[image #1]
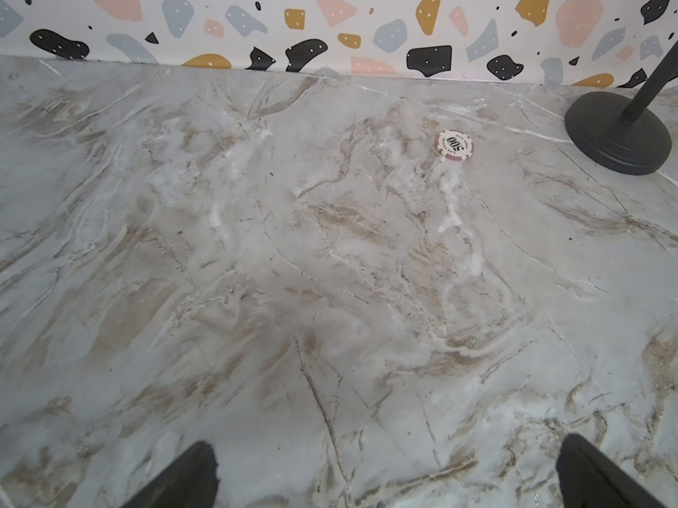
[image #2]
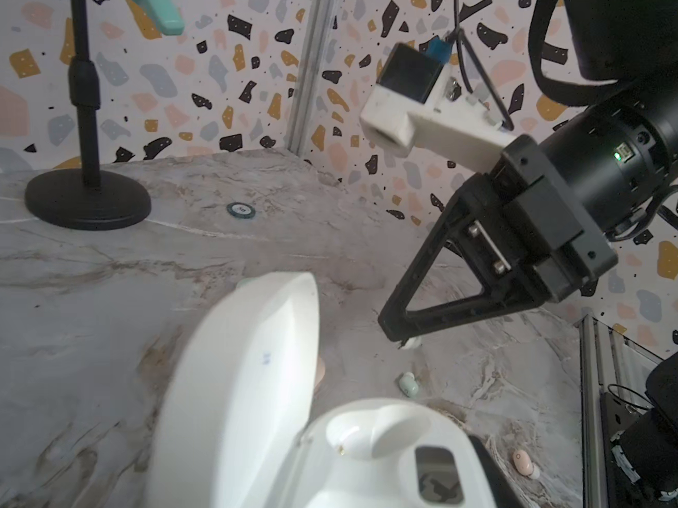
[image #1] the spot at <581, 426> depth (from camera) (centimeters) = 22
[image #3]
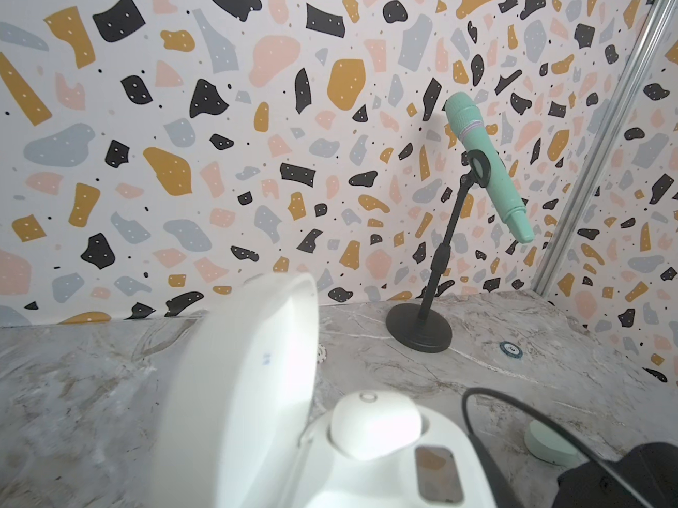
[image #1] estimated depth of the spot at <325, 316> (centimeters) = 26
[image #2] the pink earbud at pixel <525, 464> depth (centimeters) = 31
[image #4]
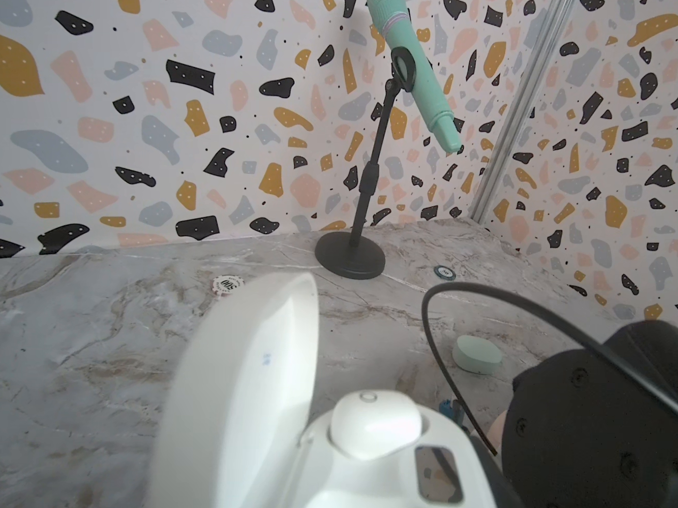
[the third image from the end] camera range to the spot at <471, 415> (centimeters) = 35
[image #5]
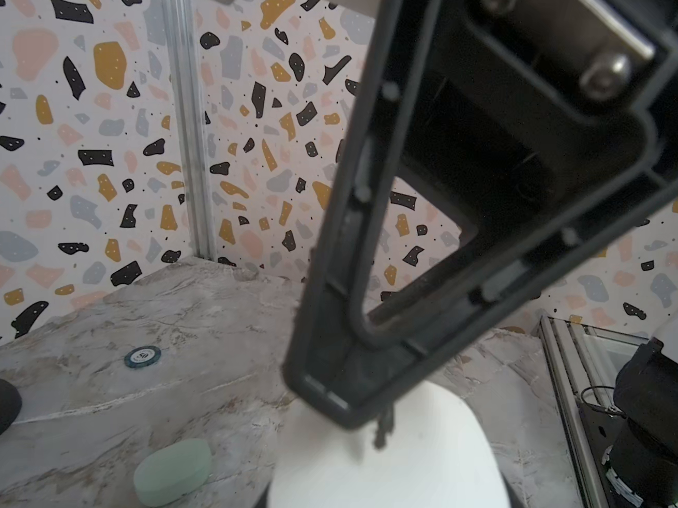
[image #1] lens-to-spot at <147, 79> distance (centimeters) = 39
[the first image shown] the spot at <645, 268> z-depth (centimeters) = 28
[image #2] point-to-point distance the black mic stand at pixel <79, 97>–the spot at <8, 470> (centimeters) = 32
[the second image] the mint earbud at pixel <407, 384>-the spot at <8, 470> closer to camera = spot at <8, 470>
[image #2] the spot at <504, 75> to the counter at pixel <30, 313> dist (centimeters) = 71
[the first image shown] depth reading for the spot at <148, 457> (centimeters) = 22
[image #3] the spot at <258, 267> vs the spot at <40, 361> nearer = spot at <40, 361>
